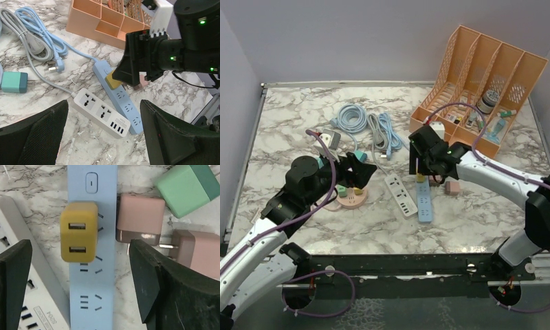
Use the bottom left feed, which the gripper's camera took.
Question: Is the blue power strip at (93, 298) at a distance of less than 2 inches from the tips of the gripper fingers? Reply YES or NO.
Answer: NO

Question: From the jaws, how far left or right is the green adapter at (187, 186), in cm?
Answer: Just about 9.1 centimetres to the right.

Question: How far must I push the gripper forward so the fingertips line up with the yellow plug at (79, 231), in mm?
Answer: Approx. 14 millimetres.

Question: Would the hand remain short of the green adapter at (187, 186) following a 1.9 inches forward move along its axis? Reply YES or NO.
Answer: YES

